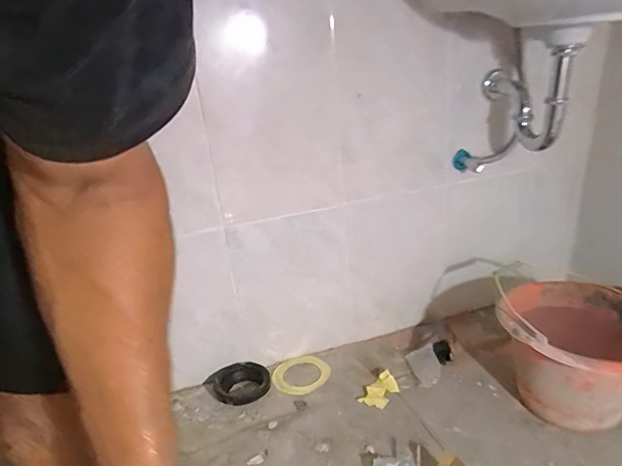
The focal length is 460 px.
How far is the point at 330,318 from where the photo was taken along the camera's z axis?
1061 mm

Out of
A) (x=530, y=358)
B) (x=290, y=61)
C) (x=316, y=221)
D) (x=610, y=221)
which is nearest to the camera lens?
(x=530, y=358)

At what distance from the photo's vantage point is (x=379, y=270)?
3.393 feet

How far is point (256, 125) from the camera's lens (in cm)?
85.6

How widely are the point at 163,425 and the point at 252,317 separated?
691 mm

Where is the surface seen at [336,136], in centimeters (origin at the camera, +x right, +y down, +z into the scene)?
(5.1, -18.2, 88.9)

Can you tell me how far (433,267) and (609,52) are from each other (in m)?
0.558

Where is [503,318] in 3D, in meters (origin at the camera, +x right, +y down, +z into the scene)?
(0.352, 0.157, 0.804)

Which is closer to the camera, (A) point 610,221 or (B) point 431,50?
(B) point 431,50

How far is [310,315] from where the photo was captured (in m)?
1.048

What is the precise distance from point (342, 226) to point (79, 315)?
2.265ft

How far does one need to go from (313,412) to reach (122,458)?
0.617 metres

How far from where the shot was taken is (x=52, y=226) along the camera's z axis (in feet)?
1.041

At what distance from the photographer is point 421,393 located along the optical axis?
91.6 cm

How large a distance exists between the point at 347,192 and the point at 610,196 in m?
0.682

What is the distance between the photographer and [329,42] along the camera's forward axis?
2.885 feet

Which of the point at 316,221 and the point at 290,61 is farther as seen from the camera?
the point at 316,221

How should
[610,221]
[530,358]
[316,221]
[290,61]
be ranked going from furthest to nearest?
[610,221] → [316,221] → [290,61] → [530,358]

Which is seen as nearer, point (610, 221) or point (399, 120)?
point (399, 120)

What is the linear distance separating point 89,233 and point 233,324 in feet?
2.390

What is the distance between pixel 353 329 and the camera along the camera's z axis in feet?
3.545

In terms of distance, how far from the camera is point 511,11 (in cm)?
84.6

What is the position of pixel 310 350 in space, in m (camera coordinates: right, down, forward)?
(0.001, 0.280, 1.073)
